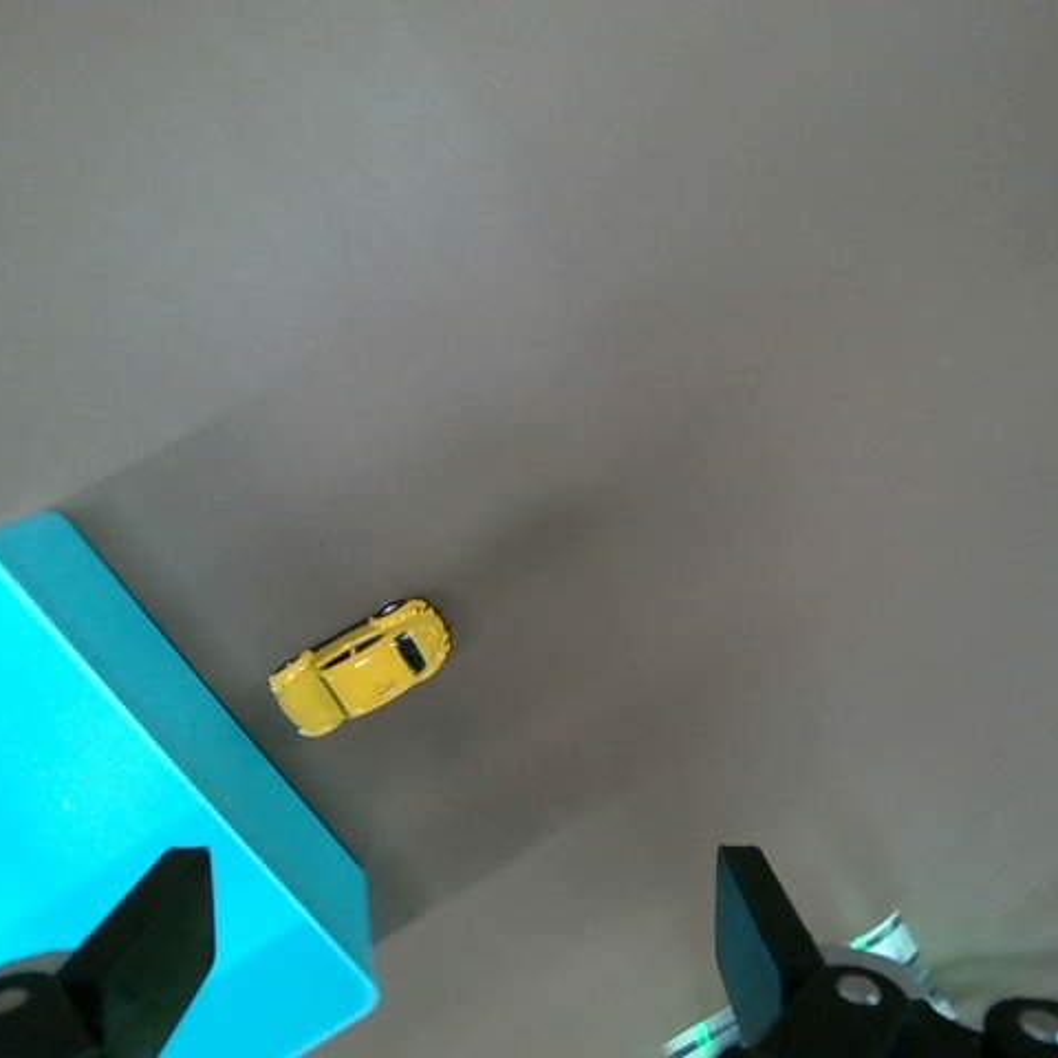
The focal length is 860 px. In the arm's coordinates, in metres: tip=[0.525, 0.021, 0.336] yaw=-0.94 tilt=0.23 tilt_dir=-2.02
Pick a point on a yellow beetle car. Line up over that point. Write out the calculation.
Yellow beetle car: pixel (393, 651)
Spot straight below the gripper: (434, 478)
Gap right in the image ≈ -0.028 m
Gap up in the image ≈ -0.091 m
Image right, in the arm's axes = (cos(yaw), sin(yaw)) = (cos(-0.94), sin(-0.94)) = (0.590, -0.808)
Image up, in the arm's axes = (-sin(yaw), cos(yaw)) = (0.808, 0.590)
Move = gap right × image right + gap up × image up = -0.028 × (0.590, -0.808) + (-0.091) × (0.808, 0.590) = (-0.090, -0.031) m
New position = tip + move = (0.525, 0.021) + (-0.090, -0.031) = (0.435, -0.010) m
Length of the move = √((-0.090)² + (-0.031)²) = 0.095 m
Lined up before the move (within 0.02 m)? 0.095 ≥ 0.02, so no
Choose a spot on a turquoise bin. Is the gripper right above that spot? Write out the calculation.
Turquoise bin: pixel (16, 743)
Spot straight below the gripper: (434, 478)
Gap right in the image ≈ -0.252 m
Gap up in the image ≈ -0.147 m
Image right, in the arm's axes = (cos(yaw), sin(yaw)) = (cos(-0.94), sin(-0.94)) = (0.590, -0.808)
Image up, in the arm's axes = (-sin(yaw), cos(yaw)) = (0.808, 0.590)
Move = gap right × image right + gap up × image up = -0.252 × (0.590, -0.808) + (-0.147) × (0.808, 0.590) = (-0.267, 0.117) m
New position = tip + move = (0.525, 0.021) + (-0.267, 0.117) = (0.258, 0.138) m
Length of the move = √((-0.267)² + 0.117²) = 0.292 m
Lined up (within 0.02 m)? 0.292 ≥ 0.02, so no
